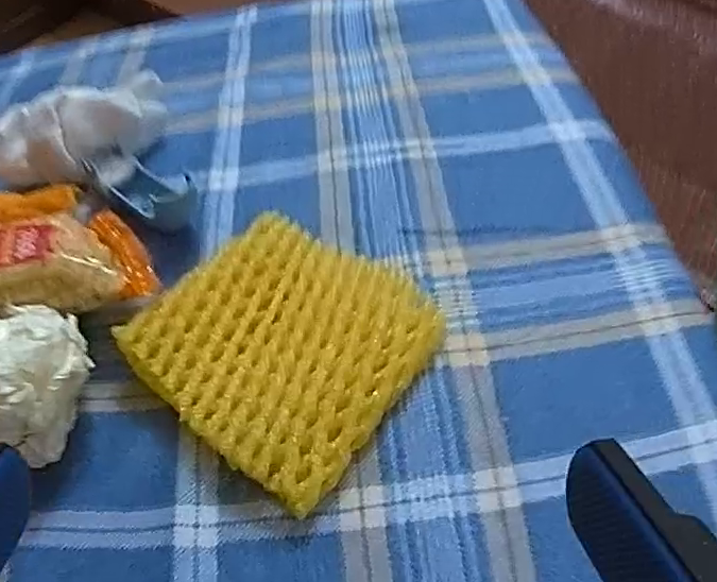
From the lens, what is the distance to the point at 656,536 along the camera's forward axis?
8.2cm

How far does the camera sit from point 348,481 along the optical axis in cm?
18.1

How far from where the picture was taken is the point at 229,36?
35.8cm

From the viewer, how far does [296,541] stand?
0.560ft

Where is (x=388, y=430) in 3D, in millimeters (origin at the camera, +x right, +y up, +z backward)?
(9, -41, -190)

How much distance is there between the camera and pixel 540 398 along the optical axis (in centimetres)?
19.3

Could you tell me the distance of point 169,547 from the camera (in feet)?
0.56

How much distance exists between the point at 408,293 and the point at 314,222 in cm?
6.6

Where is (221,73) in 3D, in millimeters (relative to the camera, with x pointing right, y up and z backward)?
(-73, 117, -331)

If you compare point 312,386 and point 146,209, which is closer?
point 312,386

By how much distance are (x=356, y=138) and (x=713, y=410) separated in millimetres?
184

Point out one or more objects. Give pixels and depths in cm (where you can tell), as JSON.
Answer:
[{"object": "white tissue", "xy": [71, 127], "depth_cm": 25.6}, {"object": "flat yellow foam net", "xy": [282, 357]}]

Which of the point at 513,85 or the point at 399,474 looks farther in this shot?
the point at 513,85

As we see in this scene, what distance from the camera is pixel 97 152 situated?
26.4 cm

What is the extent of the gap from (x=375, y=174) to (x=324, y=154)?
2.7 cm

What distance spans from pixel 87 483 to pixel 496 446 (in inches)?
4.92

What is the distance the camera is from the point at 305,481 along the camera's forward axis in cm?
16.9

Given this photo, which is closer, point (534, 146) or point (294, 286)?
point (294, 286)
